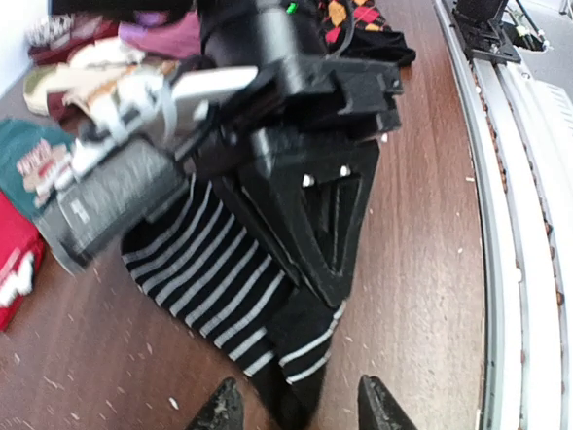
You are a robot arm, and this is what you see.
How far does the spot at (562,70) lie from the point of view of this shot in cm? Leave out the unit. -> 26.9
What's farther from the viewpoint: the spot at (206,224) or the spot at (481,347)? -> spot at (206,224)
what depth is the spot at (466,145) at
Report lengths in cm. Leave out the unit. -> 21.8
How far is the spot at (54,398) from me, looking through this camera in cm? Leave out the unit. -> 14.6
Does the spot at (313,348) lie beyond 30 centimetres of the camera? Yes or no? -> No.
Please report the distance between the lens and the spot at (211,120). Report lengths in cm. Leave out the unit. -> 13.2
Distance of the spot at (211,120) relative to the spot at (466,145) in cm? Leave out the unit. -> 18.9
